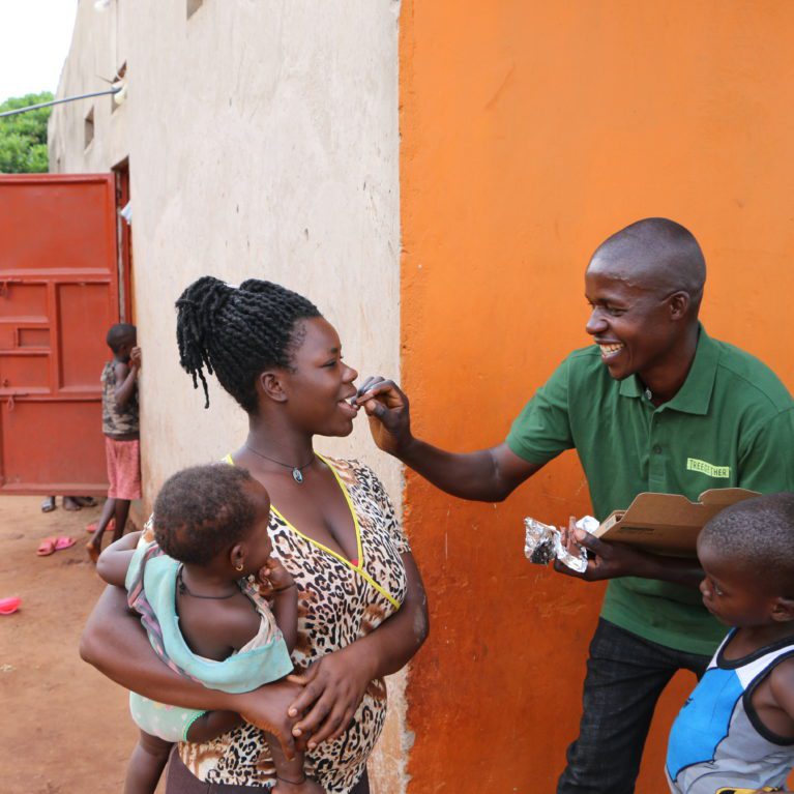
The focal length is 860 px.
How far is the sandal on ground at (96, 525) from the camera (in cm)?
764.8
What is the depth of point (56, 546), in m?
7.336
